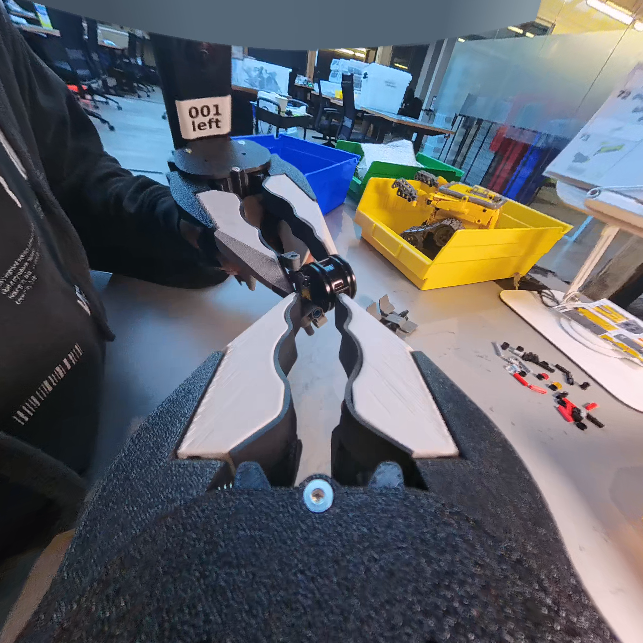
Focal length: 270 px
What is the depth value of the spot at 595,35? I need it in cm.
310.8
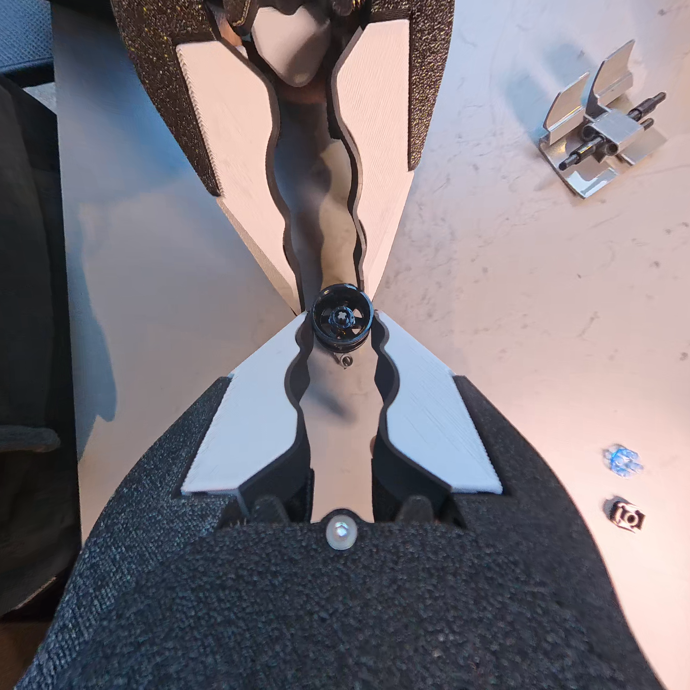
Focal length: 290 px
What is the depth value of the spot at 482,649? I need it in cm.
4.0
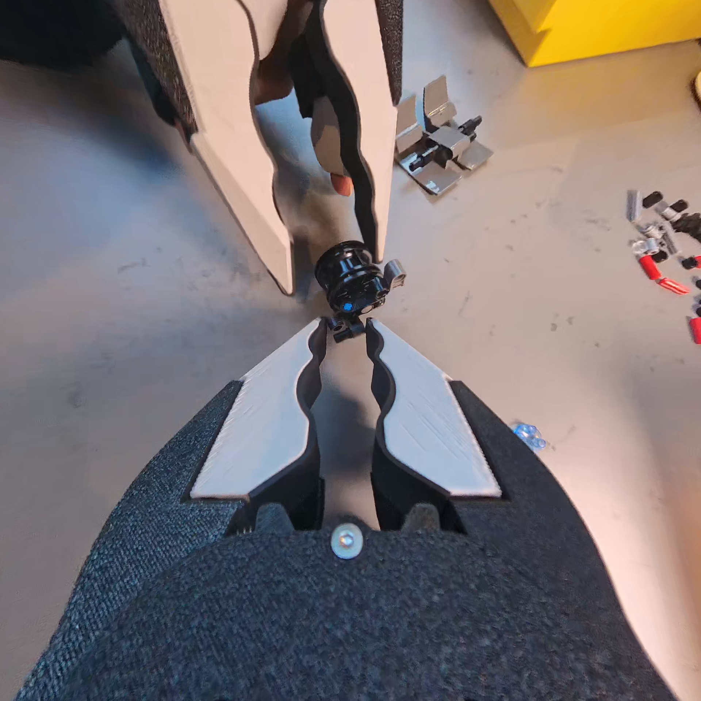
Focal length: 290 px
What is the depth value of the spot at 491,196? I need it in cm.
19.1
